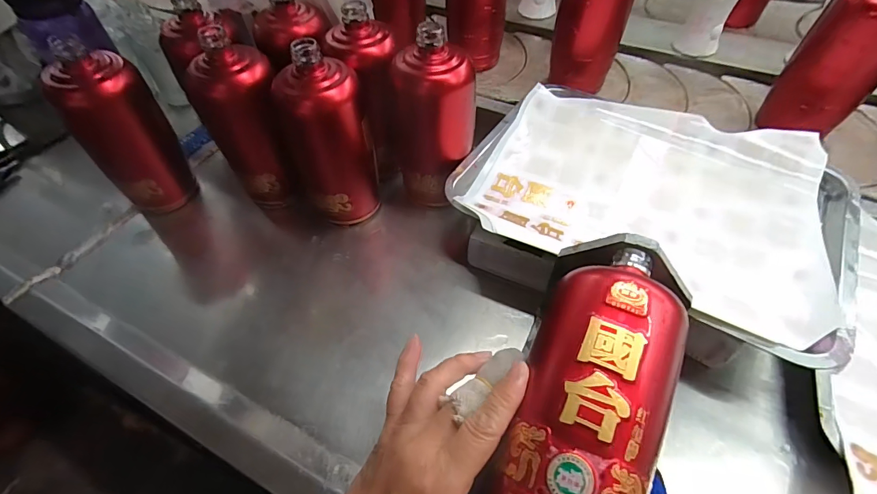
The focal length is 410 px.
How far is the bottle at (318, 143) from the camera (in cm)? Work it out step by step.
Opposite edges: (303, 37), (347, 225)
Physical size: about 19.8 cm
Size in the image = sqrt((347 - 303)^2 + (225 - 37)^2) = 193 px
Depth = focal length * physical size / size in the image = 410 * 19.8 / 193 = 42.1 cm
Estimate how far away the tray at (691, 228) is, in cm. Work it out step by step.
Opposite edges: (447, 178), (856, 296)
Physical size: about 42.9 cm
Size in the image = sqrt((856 - 447)^2 + (296 - 178)^2) = 426 px
Depth = focal length * physical size / size in the image = 410 * 42.9 / 426 = 41.3 cm
